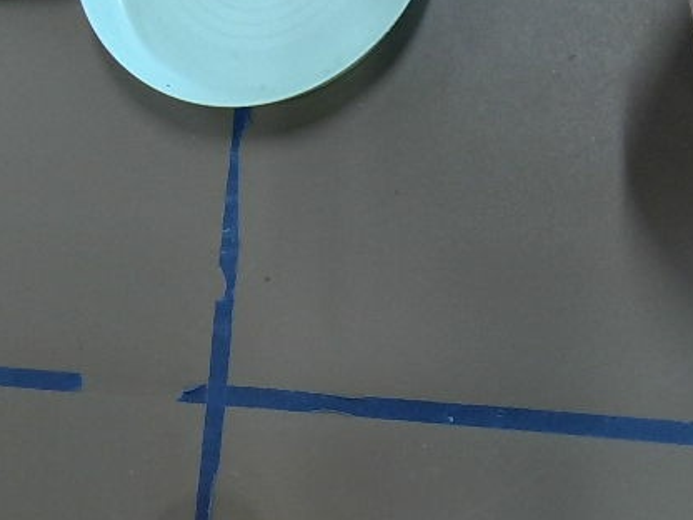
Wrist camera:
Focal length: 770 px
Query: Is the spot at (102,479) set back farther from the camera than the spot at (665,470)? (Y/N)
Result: Y.
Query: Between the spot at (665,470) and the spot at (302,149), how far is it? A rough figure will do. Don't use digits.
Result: Nine inches.
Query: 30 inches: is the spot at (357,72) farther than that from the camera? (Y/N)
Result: N.
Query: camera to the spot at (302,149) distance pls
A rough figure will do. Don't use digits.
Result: Fifteen inches.
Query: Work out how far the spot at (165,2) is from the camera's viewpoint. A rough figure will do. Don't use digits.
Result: Sixteen inches.
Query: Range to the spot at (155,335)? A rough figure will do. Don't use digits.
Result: Fifteen inches.
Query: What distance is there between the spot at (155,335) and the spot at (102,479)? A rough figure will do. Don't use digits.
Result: Three inches.
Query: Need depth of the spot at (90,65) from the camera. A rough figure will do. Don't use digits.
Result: Sixteen inches.
